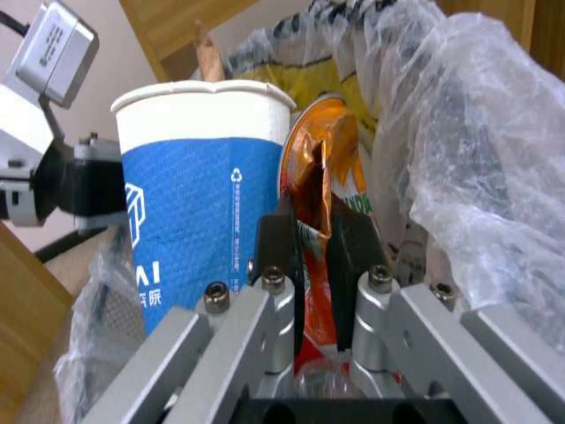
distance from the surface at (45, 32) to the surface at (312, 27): 5.6 inches
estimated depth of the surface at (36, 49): 6.0 inches
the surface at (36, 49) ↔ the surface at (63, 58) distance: 0.5 inches
